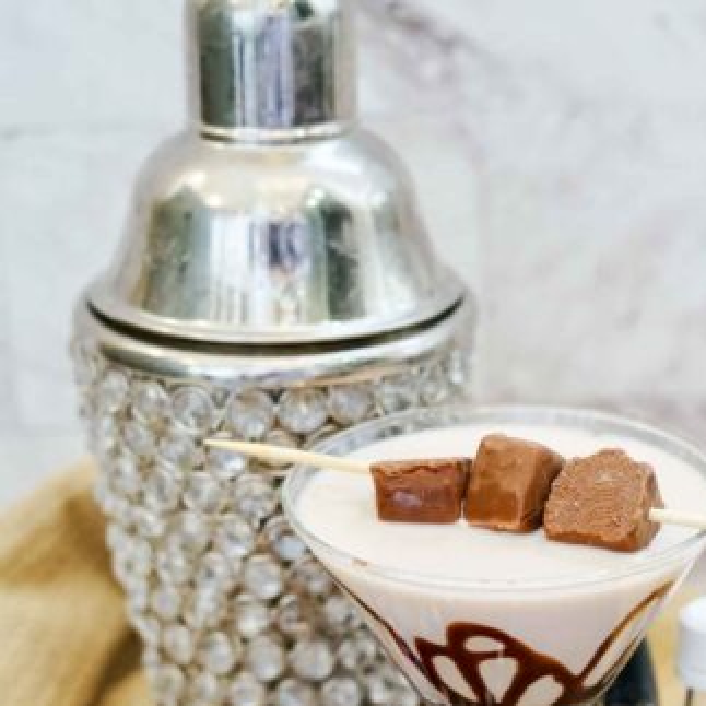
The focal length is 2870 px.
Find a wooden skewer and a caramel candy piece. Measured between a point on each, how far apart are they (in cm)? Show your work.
Wooden skewer: pixel (363, 468), depth ≈ 70.6 cm
Caramel candy piece: pixel (604, 501), depth ≈ 68.0 cm
Offset in the image plane ≈ 5.8 cm
Depth offset = 70.6 - 68.0 = 2.6 cm
Straight-line distance = √(offset in the image plane² + depth offset²) = √(5.8² + 2.6²) = 6.4 cm
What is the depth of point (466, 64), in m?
0.955
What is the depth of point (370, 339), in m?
0.761
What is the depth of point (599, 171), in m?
0.977
